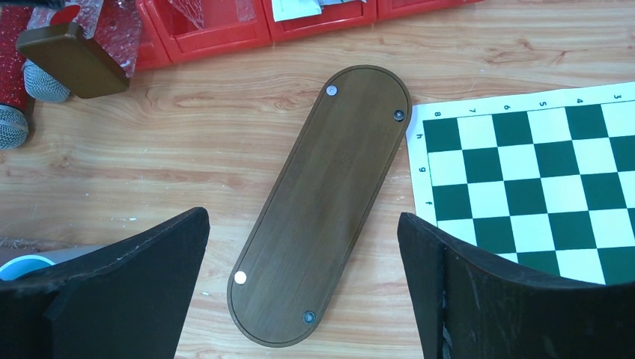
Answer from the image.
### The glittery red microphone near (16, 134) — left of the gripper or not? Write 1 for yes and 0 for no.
1

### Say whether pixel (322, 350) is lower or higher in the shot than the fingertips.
Pixel (322, 350) is lower in the shot.

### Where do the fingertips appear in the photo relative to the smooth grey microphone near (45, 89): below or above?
In the photo, the fingertips are below the smooth grey microphone near (45, 89).

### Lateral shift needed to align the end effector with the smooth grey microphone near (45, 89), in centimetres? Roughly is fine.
Estimate: 31 centimetres to the left.

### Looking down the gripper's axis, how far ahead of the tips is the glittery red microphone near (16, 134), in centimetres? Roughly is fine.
Looks like 20 centimetres.

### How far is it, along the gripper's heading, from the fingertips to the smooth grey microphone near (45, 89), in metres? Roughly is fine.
0.24 metres in the pointing direction.

